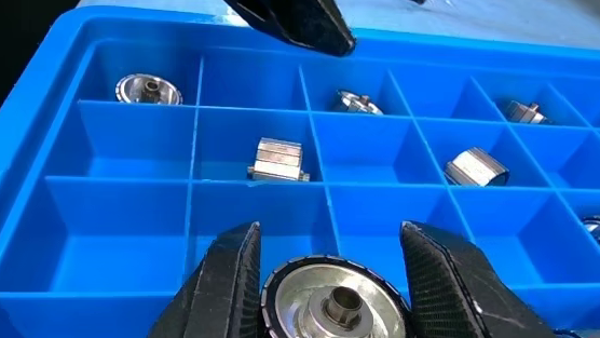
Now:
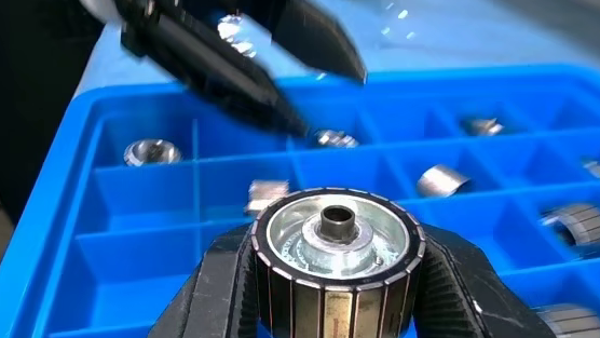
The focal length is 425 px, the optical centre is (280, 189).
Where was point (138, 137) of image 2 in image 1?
[135, 70]
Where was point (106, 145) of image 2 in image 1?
[96, 74]
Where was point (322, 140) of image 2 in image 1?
[345, 101]
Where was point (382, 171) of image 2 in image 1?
[408, 147]
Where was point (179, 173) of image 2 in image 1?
[178, 117]
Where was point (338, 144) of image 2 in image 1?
[363, 108]
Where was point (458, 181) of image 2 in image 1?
[493, 171]
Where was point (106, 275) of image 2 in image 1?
[78, 226]
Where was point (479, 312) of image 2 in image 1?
on the gripper
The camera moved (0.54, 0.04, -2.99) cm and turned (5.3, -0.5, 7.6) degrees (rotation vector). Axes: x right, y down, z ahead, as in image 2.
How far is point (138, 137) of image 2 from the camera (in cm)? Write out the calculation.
Same point in image 1: (135, 70)
Lens distortion: small
Corrected for the turn = (135, 70) rotated by (-5.3, 0.5, -7.6) degrees = (130, 131)
Disparity in x = 130 − 138 = -8 px, too small to triangulate
Depth ≈ 26.0 cm
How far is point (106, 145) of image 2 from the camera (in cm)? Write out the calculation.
Same point in image 1: (96, 74)
Lens distortion: small
Corrected for the turn = (96, 74) rotated by (-5.3, 0.5, -7.6) degrees = (93, 140)
Disparity in x = 93 − 106 = -13 px
Pixels from centre = 93 − 280 = -187 px
Depth = (focal length × move right − pixels from centre × move ahead) ÷ disparity = (425 × 0.54 − (-187) × (-2.99)) ÷ (-13) = (229.5 − 559.13) ÷ (-13) = -329.63 ÷ (-13) = 25.4 cm
